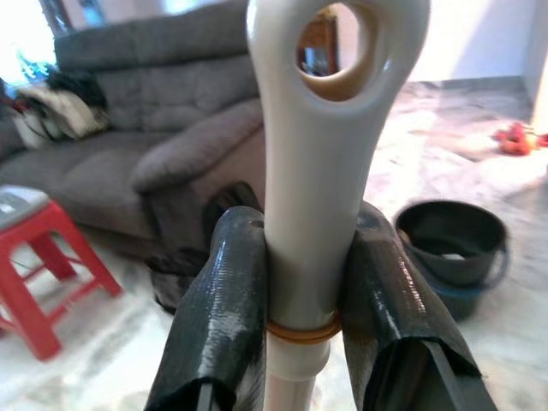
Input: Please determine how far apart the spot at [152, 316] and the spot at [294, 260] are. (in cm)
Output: Just about 131.1 cm.
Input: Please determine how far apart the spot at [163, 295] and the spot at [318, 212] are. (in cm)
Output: Just about 118.8 cm.
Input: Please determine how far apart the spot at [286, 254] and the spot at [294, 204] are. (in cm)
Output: Just about 1.3 cm.
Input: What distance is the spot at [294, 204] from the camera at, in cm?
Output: The depth is 7.0 cm.
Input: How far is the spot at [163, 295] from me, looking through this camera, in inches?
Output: It's about 45.4 in away.
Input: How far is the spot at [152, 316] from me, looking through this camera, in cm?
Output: About 124.6 cm from the camera.
